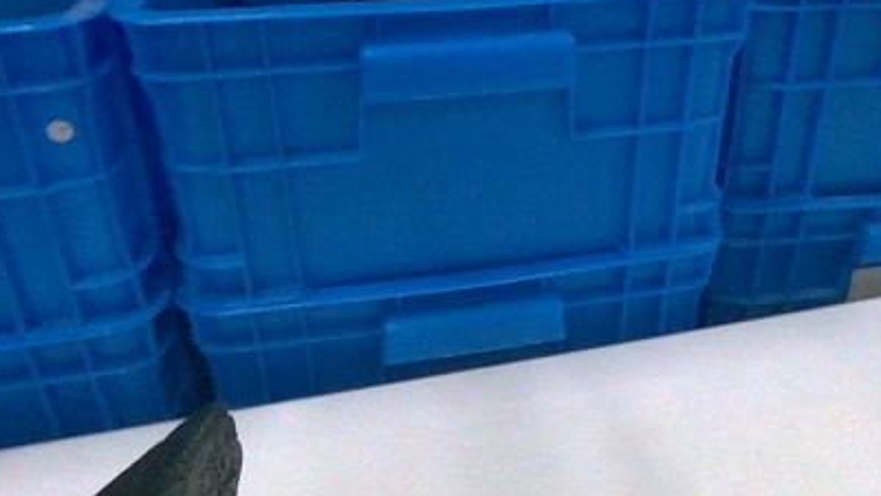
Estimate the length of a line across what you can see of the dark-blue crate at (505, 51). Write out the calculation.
Physical size ≈ 29.6 cm
Edge pixels: (150, 101), (745, 19)
Size in the image = √((745 - 150)² + (101 - 19)²) = 601 px
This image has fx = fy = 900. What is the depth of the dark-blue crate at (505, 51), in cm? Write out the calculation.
Distance from the camera = focal length · physical size / size in the image = 900 · 29.6 / 601 = 44.3 cm
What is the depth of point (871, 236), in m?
0.588
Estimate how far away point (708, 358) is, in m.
0.518
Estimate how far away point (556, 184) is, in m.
0.483
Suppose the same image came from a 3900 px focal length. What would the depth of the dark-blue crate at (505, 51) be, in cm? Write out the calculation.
Distance from the camera = focal length · physical size / size in the image = 3900 · 29.6 / 601 = 192.1 cm
